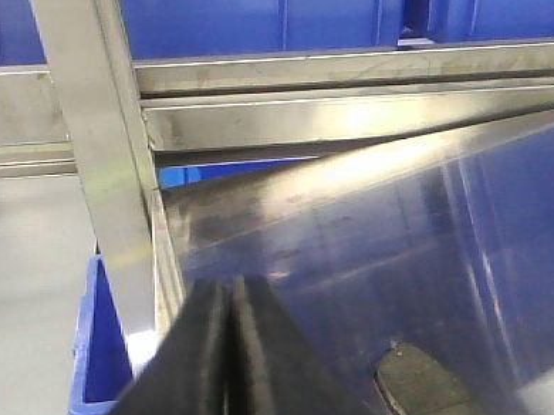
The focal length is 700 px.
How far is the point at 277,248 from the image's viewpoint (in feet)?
1.601

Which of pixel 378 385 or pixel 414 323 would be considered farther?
pixel 414 323

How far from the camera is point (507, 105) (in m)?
0.643

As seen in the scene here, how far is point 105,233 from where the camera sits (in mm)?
605

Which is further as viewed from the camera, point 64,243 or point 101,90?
point 64,243

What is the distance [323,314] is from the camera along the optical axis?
41.1 centimetres

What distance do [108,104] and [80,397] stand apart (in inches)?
15.94

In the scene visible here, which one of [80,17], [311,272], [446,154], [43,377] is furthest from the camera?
[43,377]

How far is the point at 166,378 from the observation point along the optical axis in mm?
87

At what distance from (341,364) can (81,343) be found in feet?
1.979

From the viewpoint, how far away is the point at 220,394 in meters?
0.089

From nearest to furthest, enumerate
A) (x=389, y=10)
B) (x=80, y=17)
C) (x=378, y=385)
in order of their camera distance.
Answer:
(x=378, y=385) → (x=80, y=17) → (x=389, y=10)

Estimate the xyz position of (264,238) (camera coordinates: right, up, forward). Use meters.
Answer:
(-0.009, -0.022, 0.502)

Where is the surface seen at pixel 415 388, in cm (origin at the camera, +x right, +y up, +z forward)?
(6.4, -8.3, 34.0)

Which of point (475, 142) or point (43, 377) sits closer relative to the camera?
point (475, 142)

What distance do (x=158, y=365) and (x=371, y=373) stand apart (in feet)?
0.937

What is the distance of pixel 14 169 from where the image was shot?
63.3 cm

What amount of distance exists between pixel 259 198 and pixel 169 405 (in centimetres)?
47.9

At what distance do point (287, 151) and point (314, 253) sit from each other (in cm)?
17.0

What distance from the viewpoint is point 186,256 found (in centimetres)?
49.5

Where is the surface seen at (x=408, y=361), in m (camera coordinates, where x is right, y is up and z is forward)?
(0.064, -0.075, 0.357)

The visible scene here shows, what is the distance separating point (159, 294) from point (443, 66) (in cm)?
36.0

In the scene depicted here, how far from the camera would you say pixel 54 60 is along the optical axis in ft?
1.761
